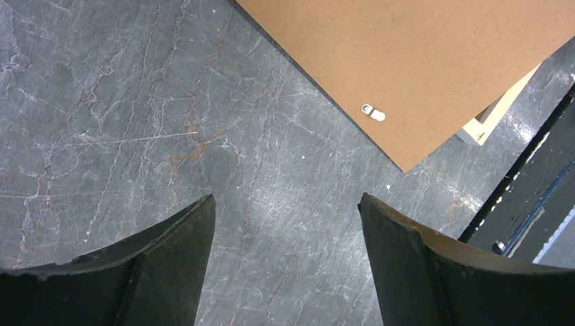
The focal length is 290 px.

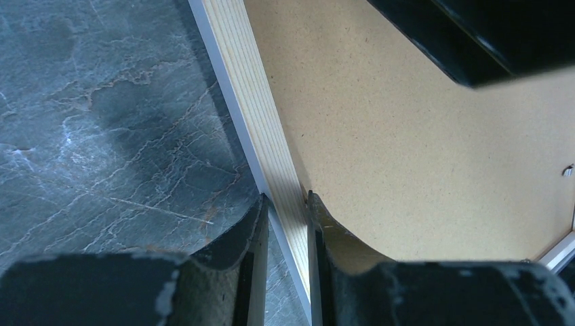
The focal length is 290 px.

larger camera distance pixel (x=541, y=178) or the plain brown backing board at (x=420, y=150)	pixel (x=541, y=178)
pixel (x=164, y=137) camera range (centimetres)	12.7
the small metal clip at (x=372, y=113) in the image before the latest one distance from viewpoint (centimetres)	26.3
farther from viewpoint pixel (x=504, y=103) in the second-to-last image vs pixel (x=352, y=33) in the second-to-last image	pixel (x=504, y=103) in the second-to-last image
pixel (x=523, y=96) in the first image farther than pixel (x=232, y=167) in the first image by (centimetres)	6.4
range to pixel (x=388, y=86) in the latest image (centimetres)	16.8
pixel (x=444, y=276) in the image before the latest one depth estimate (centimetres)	6.9
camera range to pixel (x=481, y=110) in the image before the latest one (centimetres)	26.8
